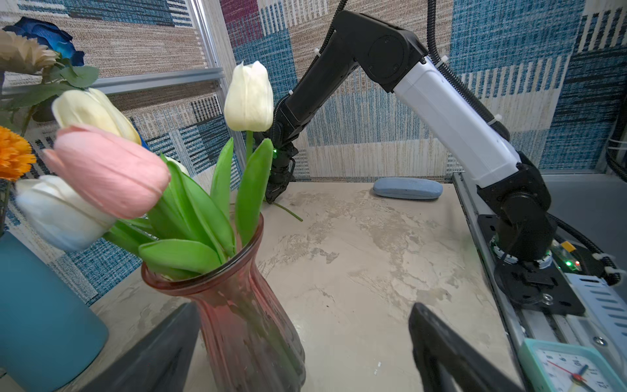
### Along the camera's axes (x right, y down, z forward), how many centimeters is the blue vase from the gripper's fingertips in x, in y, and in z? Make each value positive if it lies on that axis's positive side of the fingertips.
-34.7, 14.0, 21.4

